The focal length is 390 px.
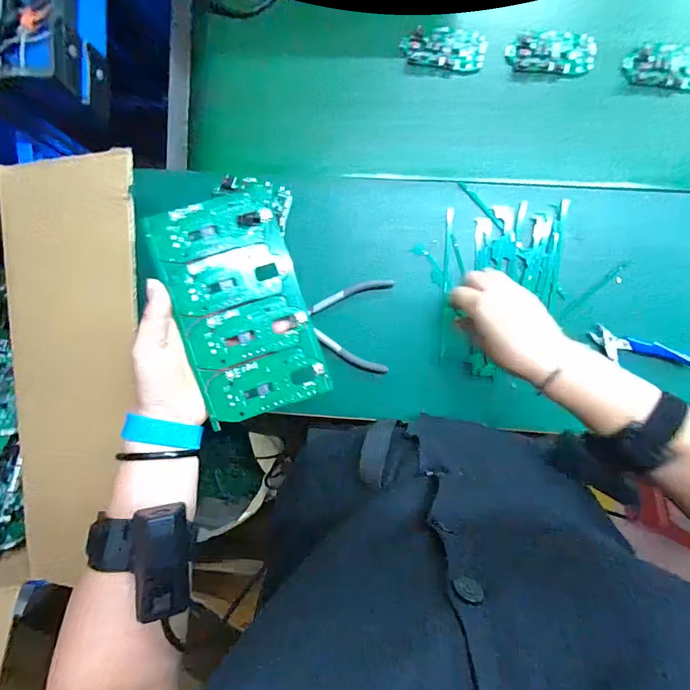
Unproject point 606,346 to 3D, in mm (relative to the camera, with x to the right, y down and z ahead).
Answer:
(314, 2, 470)

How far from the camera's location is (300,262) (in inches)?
19.21

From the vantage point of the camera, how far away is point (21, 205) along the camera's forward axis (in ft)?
1.506

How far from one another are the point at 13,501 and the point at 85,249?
33.2 centimetres

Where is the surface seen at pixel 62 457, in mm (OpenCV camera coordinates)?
(-366, 146, 508)

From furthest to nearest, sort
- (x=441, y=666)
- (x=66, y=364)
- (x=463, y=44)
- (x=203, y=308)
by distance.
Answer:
1. (x=66, y=364)
2. (x=463, y=44)
3. (x=203, y=308)
4. (x=441, y=666)

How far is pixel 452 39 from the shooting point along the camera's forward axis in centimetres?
46.2

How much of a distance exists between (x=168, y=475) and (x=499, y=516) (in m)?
0.252

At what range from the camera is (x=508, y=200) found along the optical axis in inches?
18.44

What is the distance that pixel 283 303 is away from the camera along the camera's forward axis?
348 mm

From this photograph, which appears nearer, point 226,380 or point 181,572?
point 181,572

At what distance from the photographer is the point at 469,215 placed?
47.2 cm

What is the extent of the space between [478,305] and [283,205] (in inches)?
10.35

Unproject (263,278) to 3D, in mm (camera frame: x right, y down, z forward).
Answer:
(-72, -58, 346)

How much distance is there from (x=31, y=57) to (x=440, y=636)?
699mm

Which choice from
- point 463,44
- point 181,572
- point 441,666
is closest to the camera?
point 441,666

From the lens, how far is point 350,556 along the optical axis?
19.6 centimetres

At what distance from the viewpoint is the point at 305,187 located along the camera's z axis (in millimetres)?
488

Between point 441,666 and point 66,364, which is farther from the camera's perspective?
point 66,364

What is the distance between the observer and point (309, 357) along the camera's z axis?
0.352 meters

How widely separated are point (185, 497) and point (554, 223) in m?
0.487

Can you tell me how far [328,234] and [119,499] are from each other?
355 millimetres
